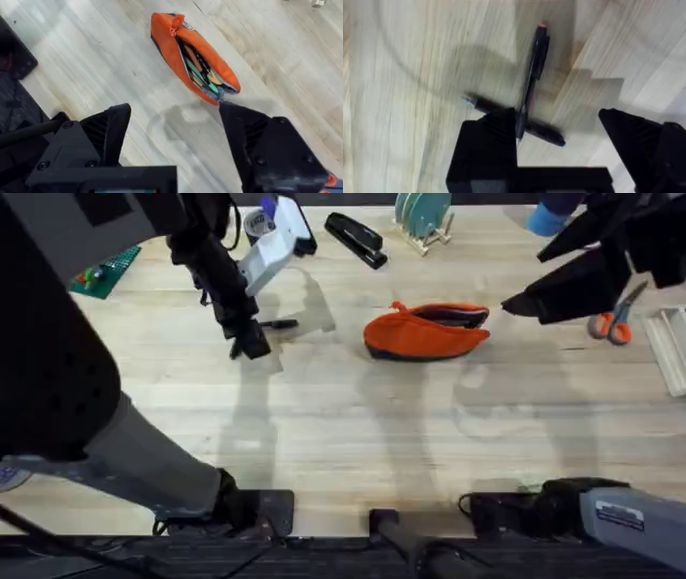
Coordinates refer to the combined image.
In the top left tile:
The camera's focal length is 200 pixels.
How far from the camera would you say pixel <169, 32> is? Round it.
36 cm

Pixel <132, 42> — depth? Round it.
46 cm

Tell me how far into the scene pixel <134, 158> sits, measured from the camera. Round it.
47 cm

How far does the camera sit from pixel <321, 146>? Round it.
43 cm

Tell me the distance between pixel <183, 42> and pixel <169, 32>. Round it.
3 cm

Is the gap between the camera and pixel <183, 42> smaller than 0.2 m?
Nope

